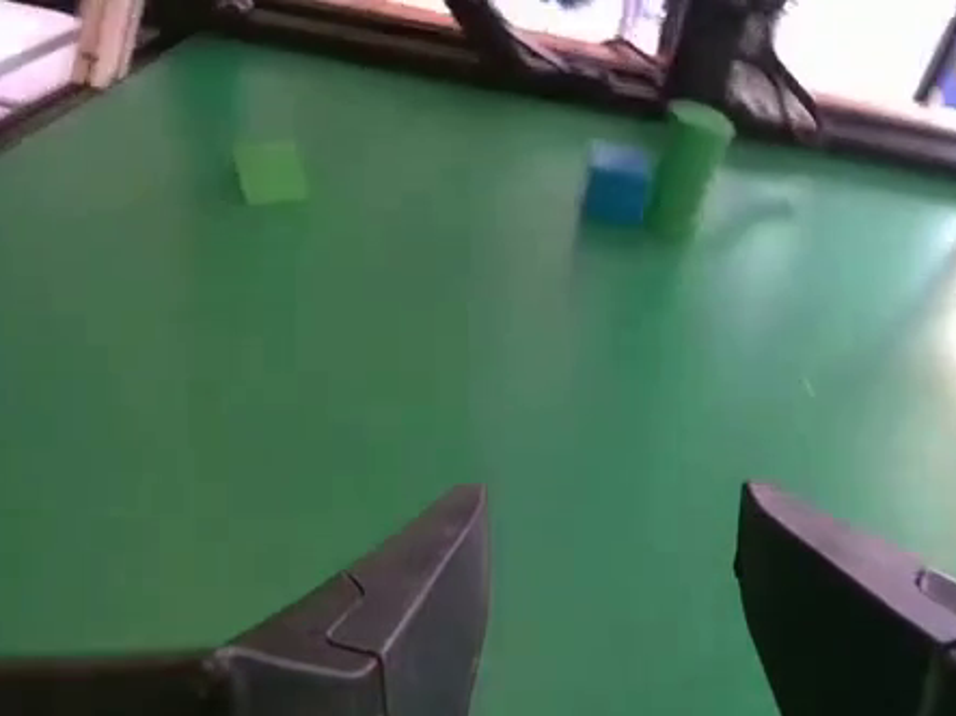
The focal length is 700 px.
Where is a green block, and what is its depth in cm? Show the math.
Location: (275, 169)
Edge pixels: (237, 175), (304, 167)
Size in the image = sqrt((304 - 237)^2 + (175 - 167)^2) = 67 px
Real size ≈ 3.1 cm
Distance = focal length * real size / size in the image = 700 * 3.1 / 67 = 32.4 cm
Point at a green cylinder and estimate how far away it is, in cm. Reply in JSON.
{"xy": [689, 164], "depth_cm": 35.0}
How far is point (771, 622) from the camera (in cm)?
8.8
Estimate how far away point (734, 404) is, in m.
0.280
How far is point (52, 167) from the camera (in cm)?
32.8
